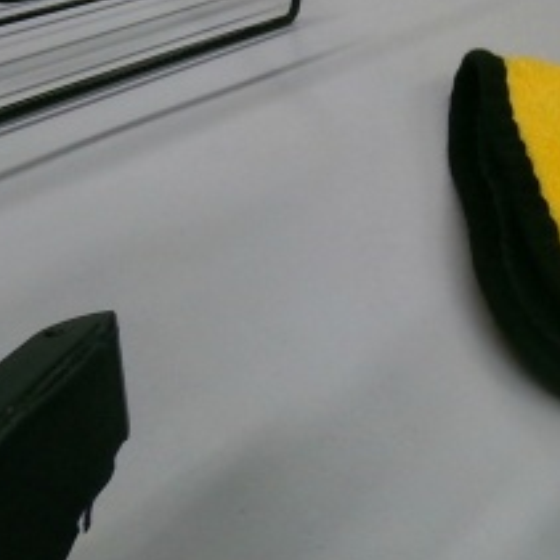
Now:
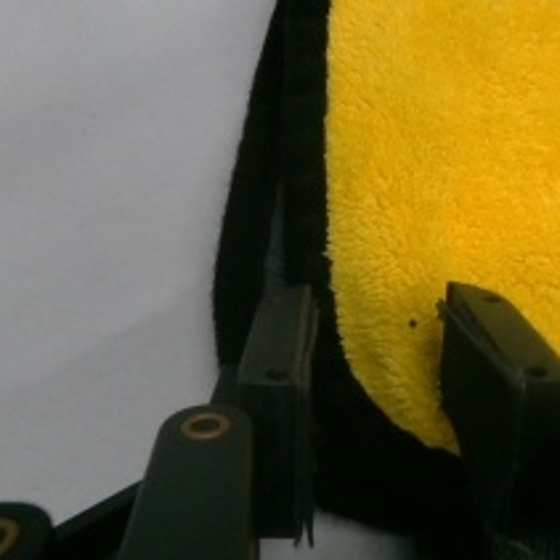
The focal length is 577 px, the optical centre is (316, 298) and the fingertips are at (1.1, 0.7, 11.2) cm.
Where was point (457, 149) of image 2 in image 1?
out of view
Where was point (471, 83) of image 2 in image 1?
out of view
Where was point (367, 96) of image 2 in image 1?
[547, 145]
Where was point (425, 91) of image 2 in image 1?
out of view
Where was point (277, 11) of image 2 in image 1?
[455, 96]
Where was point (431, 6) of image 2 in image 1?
out of view
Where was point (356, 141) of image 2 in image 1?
[550, 171]
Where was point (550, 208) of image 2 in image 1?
out of view
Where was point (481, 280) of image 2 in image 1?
out of view
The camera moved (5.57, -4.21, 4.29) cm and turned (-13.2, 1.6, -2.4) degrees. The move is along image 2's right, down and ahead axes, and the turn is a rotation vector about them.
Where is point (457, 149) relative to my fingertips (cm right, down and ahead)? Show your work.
Match in image 1: out of view, so can't triangulate
Depth by eye ~ 11.7 cm
Right of the camera = (x - centre x) * depth / focal length = (457 - 316) * 11.7 / 577 = 2.9 cm
Down from the camera = (y - centre y) * depth / focal length = (149 - 298) * 11.7 / 577 = -3.0 cm
Offset = (right, down, depth) - fingertips = (2.9, -3.0, 11.7) - (1.1, 0.7, 11.2) = (1.8, -3.7, 0.5) cm
Is that point where the fingertips would close? no
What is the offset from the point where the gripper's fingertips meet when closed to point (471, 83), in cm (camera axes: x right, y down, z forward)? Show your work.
Match in image 1: out of view, so can't triangulate
Depth by eye ~ 12.7 cm
Right of the camera = (x - centre x) * depth / focal length = (471 - 316) * 12.7 / 577 = 3.4 cm
Down from the camera = (y - centre y) * depth / focal length = (83 - 298) * 12.7 / 577 = -4.7 cm
Offset = (right, down, depth) - fingertips = (3.4, -4.7, 12.7) - (1.1, 0.7, 11.2) = (2.3, -5.4, 1.5) cm
Is that point where the fingertips would close? no
